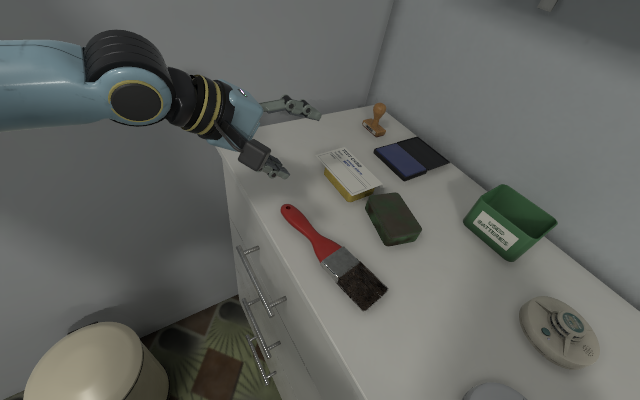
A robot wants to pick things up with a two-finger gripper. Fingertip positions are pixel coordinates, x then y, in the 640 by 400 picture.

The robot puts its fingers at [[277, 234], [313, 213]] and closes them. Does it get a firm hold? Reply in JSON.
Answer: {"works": false, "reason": "off_balance"}

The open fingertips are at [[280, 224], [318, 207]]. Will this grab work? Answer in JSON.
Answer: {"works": false, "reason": "off_balance"}

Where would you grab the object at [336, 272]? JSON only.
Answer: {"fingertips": [[308, 261], [338, 240]]}

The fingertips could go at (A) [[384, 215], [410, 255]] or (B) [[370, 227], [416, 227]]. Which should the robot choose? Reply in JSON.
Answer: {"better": "B", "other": "finger_hits_object"}

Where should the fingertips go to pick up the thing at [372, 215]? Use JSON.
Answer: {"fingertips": [[371, 230], [421, 239]]}

